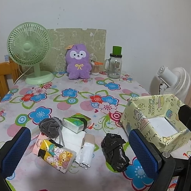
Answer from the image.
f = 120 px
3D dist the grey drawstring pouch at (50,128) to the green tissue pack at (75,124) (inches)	2.5
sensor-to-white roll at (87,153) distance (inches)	9.6
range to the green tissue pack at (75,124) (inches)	11.4
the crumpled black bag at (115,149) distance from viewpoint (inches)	9.6
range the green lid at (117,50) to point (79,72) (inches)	9.4
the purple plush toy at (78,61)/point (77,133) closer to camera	point (77,133)
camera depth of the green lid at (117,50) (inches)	24.4
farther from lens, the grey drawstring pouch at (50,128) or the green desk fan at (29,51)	green desk fan
